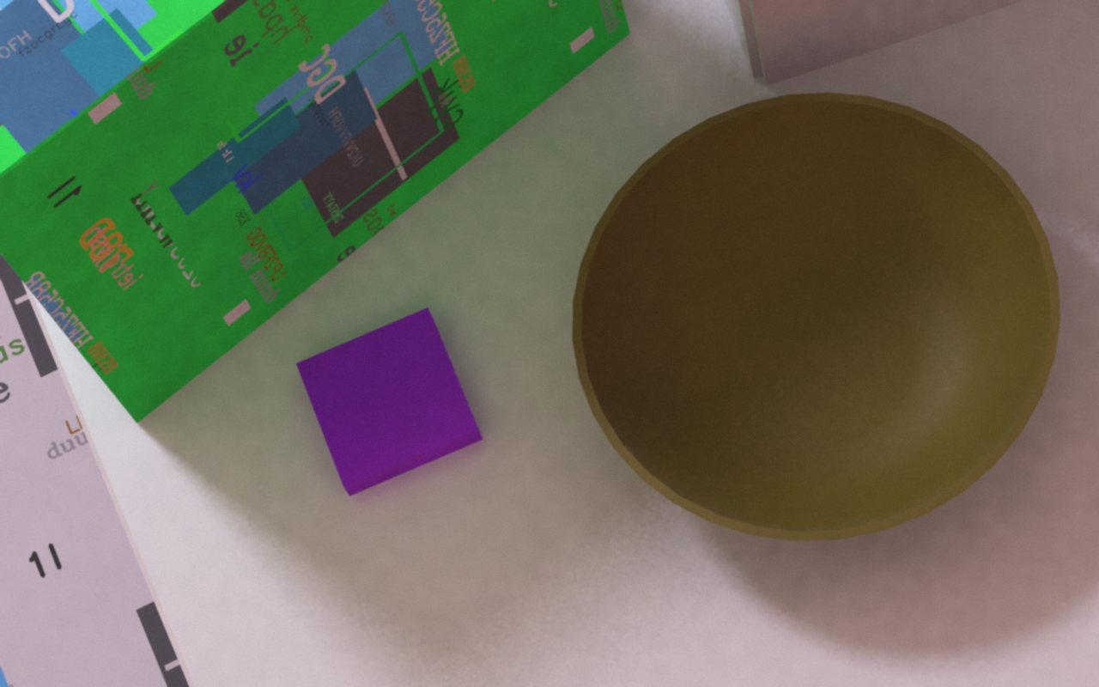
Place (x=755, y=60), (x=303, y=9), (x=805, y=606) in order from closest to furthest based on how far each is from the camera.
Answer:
(x=303, y=9) → (x=805, y=606) → (x=755, y=60)

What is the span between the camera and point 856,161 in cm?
92.8

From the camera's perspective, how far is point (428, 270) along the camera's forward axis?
0.961 metres

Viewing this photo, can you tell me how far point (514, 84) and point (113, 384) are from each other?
0.545 feet

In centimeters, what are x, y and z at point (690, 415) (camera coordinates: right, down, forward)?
(4.5, 2.3, 91.8)

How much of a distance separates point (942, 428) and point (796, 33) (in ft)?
0.463

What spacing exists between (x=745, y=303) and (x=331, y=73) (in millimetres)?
159

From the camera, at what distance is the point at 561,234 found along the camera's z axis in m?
0.959

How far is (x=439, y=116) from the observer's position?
93.8 cm

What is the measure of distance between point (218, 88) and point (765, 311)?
0.660ft

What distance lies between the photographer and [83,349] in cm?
89.8

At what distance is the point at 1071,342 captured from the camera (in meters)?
0.916

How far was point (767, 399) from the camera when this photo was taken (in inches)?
36.23

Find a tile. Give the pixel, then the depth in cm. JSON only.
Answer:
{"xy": [388, 402], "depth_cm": 93.4}

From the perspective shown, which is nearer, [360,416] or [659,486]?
[659,486]

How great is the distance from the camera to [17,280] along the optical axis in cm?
191.0

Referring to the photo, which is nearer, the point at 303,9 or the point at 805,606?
the point at 303,9

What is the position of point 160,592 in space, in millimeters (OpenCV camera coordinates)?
(-126, 81, 932)
